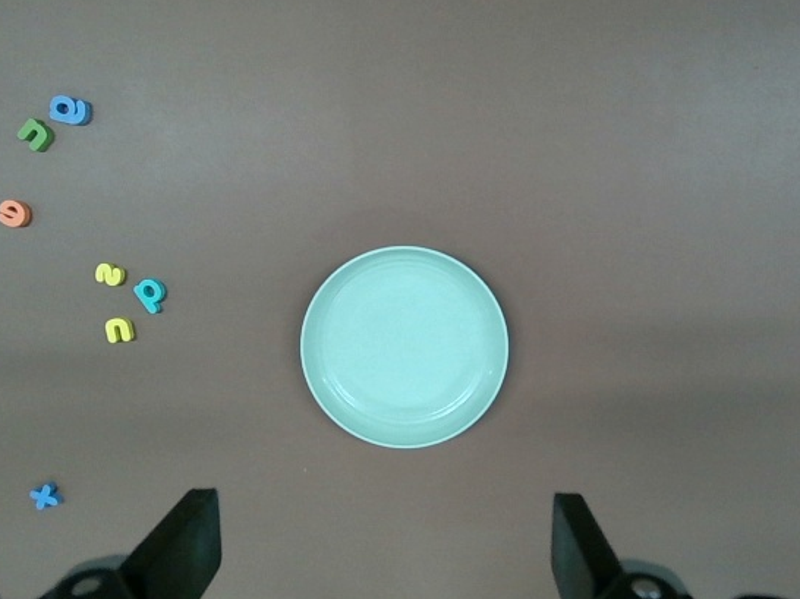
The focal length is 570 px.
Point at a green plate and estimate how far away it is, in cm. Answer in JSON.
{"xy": [403, 346], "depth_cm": 56.0}
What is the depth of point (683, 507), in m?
0.58
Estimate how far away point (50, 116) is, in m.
0.53
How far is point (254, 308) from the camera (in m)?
0.56
